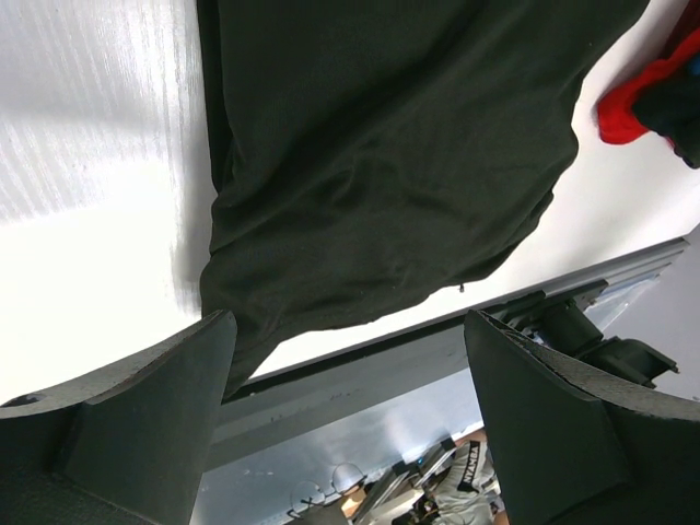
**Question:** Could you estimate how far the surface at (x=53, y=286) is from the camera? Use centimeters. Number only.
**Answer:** 19.7

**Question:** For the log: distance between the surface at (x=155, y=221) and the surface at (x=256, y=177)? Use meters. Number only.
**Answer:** 0.067

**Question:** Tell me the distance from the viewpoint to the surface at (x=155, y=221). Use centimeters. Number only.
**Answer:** 19.7

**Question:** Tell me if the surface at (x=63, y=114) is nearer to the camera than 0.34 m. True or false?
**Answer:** True.

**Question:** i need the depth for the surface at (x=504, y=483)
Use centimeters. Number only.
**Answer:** 11.0

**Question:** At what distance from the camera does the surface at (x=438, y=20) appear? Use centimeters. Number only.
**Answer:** 14.9

